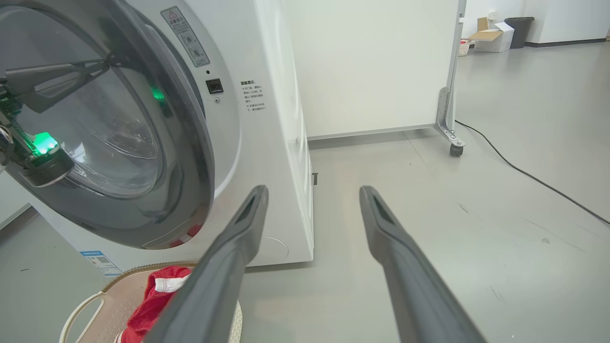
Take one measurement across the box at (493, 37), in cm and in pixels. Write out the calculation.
Real size: about 34.9 cm
Opposite edges: (475, 33), (510, 42)
Apparent size = sqrt((510 - 475)^2 + (42 - 33)^2) = 36 px
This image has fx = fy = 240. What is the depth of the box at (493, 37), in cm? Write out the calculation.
Distance = focal length * real size / apparent size = 240 * 34.9 / 36 = 232.7 cm
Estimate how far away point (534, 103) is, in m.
1.16
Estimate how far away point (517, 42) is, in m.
2.29
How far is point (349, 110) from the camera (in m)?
0.97
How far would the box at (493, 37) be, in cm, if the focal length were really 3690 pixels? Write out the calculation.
Distance = focal length * real size / apparent size = 3690 * 34.9 / 36 = 3577.2 cm
